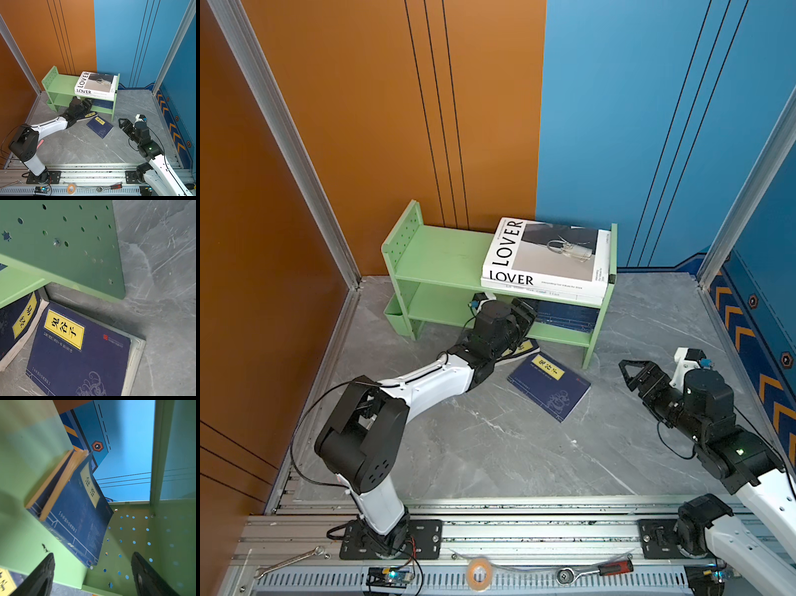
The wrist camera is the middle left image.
Determine whether the surface at (9, 387) is positioned at a distance of less than 0.9 m from the camera.
Answer: yes
Determine whether the surface at (172, 202) is positioned at a distance of less than 0.2 m from the camera.
Answer: no
Determine whether the surface at (128, 211) is positioned at a distance of less than 0.7 m from the camera.
Answer: yes
Determine whether the propped navy book @ (14, 336) is positioned at a distance of less than 0.3 m from the camera.
Answer: no
Determine whether the surface at (133, 270) is positioned at a distance of less than 0.14 m from the camera.
Answer: no
Determine whether the surface at (84, 311) is positioned at a distance of less than 0.26 m from the camera.
Answer: no
what depth is the surface at (93, 309) at
Give it in metres. No need to be exact. Leave out the unit.
Answer: 0.36
How long would a straight line from the propped navy book @ (14, 336) to the surface at (84, 311) be? Give it in metres. No need to be exact. Leave out the unit.
Answer: 0.17
